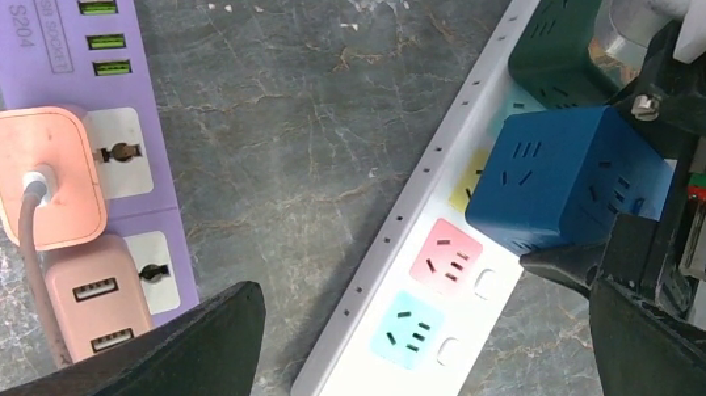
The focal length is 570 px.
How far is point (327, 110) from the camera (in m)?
0.283
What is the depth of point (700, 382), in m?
0.089
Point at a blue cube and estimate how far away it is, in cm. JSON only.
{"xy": [575, 171], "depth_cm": 22.2}
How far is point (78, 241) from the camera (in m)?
0.175
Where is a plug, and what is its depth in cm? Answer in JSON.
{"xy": [92, 276], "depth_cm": 17.9}
